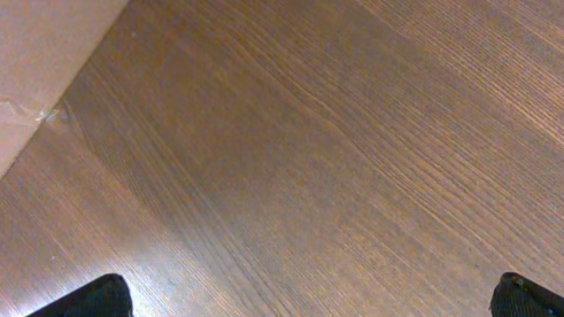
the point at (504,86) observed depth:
28.8 centimeters.
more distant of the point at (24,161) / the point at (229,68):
The point at (24,161).
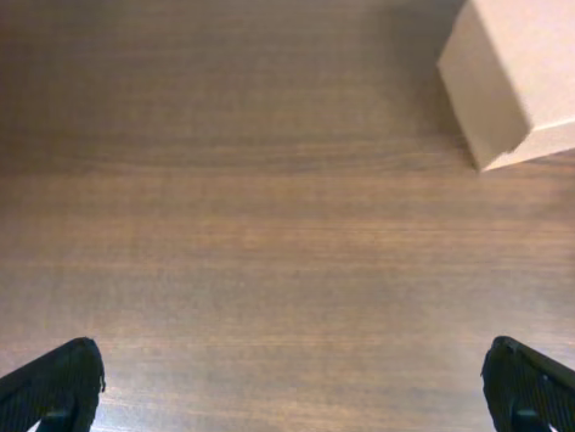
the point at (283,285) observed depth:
38.6 centimeters.
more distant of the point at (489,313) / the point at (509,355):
The point at (489,313).
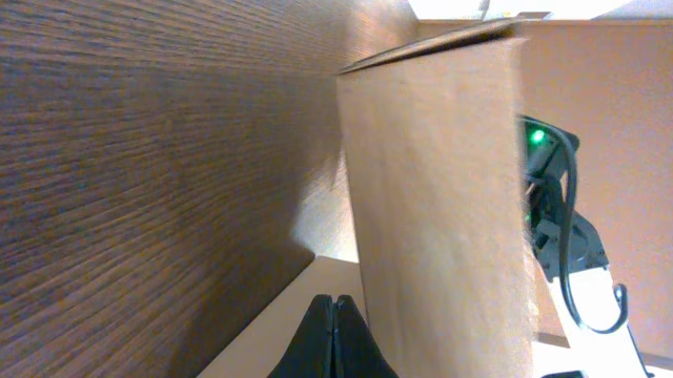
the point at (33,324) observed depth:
9.1 centimeters.
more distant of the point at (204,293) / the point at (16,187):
The point at (204,293).
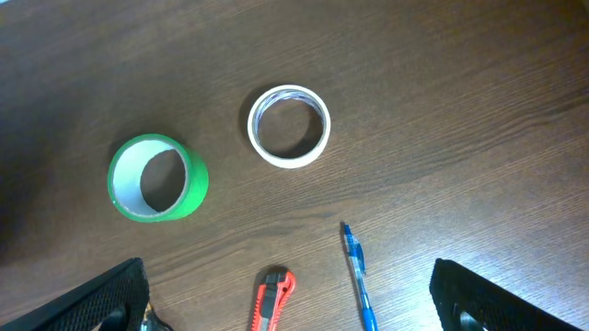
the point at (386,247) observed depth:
32.6 centimeters.
